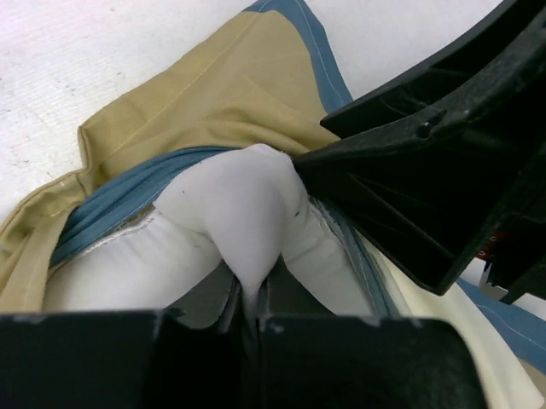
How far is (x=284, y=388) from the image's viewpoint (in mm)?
29

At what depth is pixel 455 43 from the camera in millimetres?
114

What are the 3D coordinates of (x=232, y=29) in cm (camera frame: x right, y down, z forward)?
(-2.6, -13.3, 24.7)

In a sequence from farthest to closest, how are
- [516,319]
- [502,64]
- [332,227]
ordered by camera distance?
[516,319]
[332,227]
[502,64]

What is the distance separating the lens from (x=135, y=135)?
20.0cm

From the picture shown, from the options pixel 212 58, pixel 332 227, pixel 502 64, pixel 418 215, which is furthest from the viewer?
pixel 212 58

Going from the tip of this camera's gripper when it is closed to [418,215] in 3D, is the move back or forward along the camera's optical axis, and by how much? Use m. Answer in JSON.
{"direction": "back", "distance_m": 0.038}

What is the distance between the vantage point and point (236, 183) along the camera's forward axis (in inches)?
5.21

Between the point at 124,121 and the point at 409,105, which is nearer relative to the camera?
the point at 409,105

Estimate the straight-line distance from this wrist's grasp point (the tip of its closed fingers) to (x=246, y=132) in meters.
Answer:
0.061

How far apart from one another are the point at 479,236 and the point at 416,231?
26mm

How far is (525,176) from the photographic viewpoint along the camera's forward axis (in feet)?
0.235

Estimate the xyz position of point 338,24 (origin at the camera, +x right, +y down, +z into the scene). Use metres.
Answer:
(0.063, -0.164, 0.295)

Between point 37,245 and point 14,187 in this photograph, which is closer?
point 37,245

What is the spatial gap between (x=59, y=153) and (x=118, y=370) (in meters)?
0.270

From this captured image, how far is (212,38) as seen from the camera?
0.248 meters

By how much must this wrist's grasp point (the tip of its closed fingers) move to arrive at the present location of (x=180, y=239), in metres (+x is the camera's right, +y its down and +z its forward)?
(-0.034, -0.003, 0.000)

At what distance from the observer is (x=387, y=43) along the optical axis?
306mm

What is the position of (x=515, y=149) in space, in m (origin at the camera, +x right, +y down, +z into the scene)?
(0.055, -0.013, 0.073)

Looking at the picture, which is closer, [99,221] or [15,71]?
[99,221]

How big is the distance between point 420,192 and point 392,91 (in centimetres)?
4.9

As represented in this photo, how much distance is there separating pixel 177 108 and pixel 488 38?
0.165 m

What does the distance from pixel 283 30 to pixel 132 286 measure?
0.201 meters

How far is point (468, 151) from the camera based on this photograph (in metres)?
0.080

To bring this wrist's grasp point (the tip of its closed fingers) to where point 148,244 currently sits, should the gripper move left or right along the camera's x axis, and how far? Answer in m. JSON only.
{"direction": "left", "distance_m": 0.048}

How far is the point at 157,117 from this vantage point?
0.209 metres
